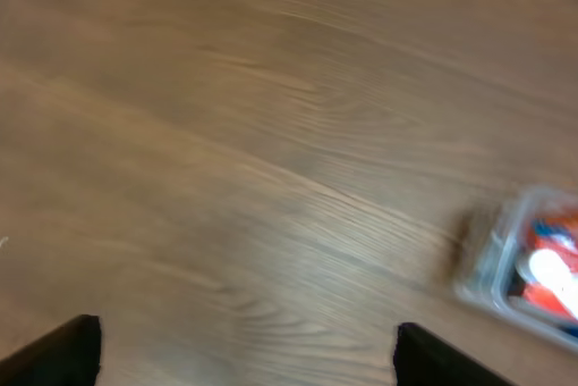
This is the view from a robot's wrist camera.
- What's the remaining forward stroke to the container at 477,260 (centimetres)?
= 26.0
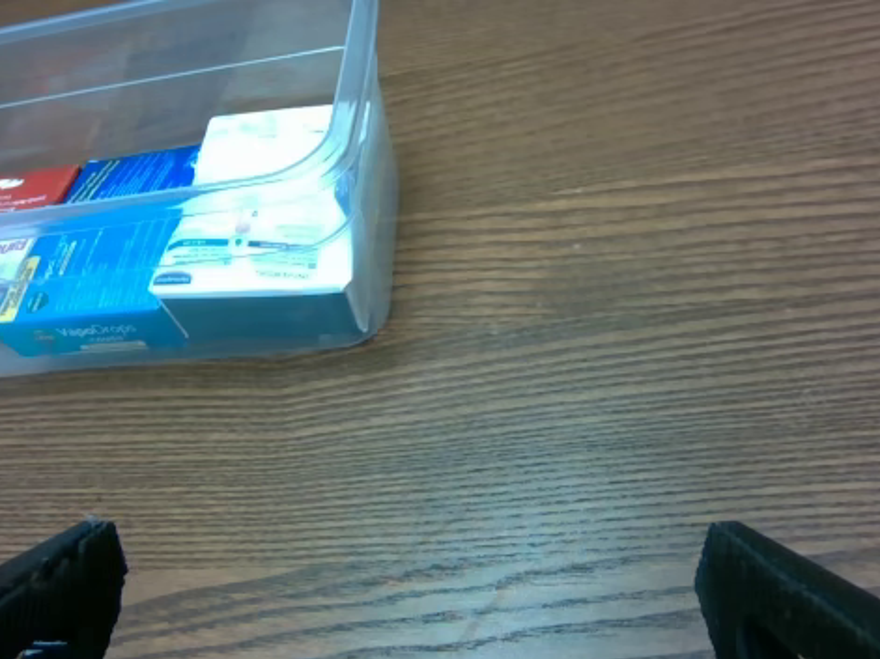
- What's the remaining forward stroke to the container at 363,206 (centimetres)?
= 17.4
